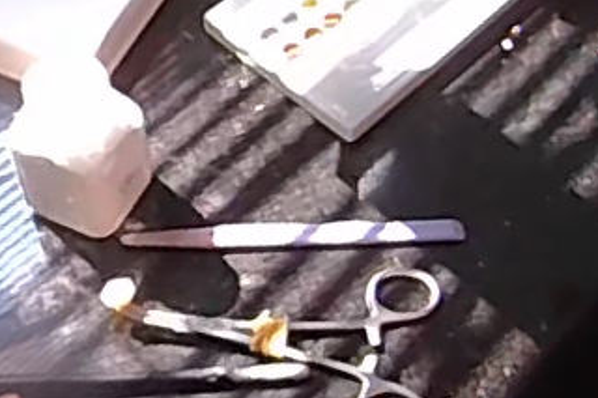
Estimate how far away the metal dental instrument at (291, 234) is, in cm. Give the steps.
Edges: (118, 238), (466, 232)
Physical span ≈ 14.3 cm
Span in the image = √((466 − 118)² + (238 − 232)²) = 348 px
Focal length ≈ 1070 px
Distance = focal length × physical span ÷ span in the image = 1070 × 14.3 ÷ 348 = 44.0 cm
